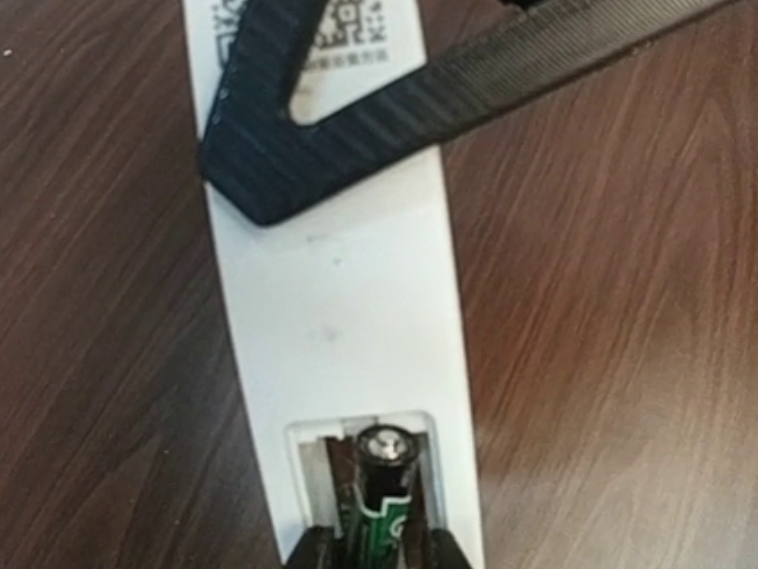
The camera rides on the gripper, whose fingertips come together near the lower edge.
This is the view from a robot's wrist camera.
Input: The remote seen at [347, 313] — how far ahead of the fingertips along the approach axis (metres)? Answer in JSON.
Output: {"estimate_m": 0.011}
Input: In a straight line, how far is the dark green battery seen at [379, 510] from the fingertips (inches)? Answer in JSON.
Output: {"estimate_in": 0.5}
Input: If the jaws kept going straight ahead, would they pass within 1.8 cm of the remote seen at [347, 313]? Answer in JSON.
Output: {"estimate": false}
